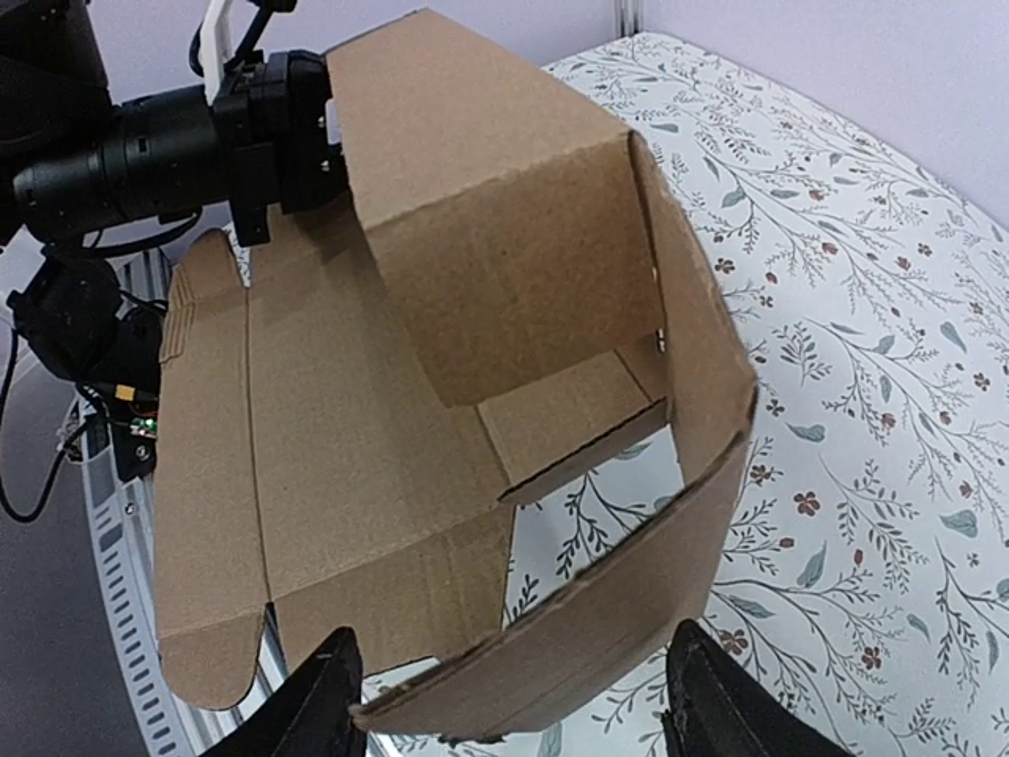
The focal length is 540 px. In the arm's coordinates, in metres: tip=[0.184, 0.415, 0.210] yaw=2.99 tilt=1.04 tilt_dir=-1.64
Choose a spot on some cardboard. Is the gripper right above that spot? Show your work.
Cardboard: pixel (435, 350)
Going straight down, the gripper lands at: (565, 681)
Offset right in the image: about -0.008 m
Offset up in the image: about 0.046 m
Image right, in the arm's axes = (cos(yaw), sin(yaw)) = (cos(2.99), sin(2.99)) = (-0.989, 0.151)
Image up, in the arm's axes = (-sin(yaw), cos(yaw)) = (-0.151, -0.989)
Move = offset right * image right + offset up * image up = -0.008 * (-0.989, 0.151) + 0.046 * (-0.151, -0.989) = (0.001, -0.047) m
Goal = tip + move = (0.184, 0.415) + (0.001, -0.047) = (0.185, 0.368) m
Length of the move = sqrt(0.001^2 + (-0.047)^2) = 0.047 m
Lined up (within 0.02 m)? 0.047 >= 0.02, so no
